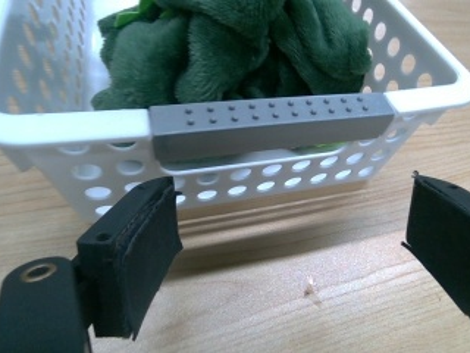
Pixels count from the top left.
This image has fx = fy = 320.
Pick the nearer of the grey handle at <272, 124> and the soft cloth at <243, 44>. The grey handle.
I'm wondering whether the grey handle at <272, 124> is less wide than 4 centimetres. Yes.
The grey handle at <272, 124>, length end to end? A rough figure will do. 8 centimetres.
